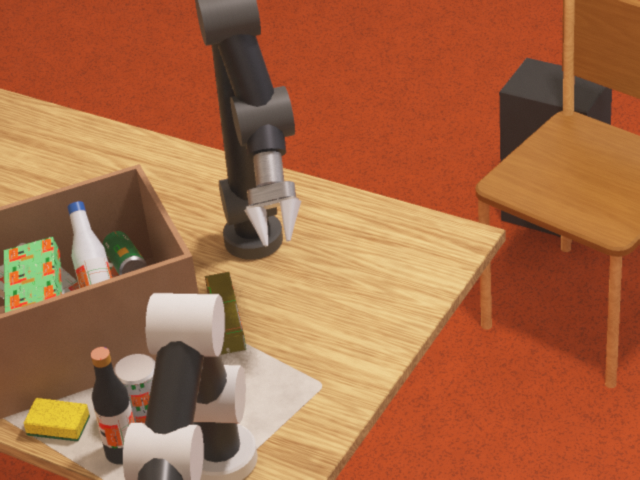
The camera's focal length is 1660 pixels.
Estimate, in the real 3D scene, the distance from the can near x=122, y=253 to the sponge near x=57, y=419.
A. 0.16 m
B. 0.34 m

B

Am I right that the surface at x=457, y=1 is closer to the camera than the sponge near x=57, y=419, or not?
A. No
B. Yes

A

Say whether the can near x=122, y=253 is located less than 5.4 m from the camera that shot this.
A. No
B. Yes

B

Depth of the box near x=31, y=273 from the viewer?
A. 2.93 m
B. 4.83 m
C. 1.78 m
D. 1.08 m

A

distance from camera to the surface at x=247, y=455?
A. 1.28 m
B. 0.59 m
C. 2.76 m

C

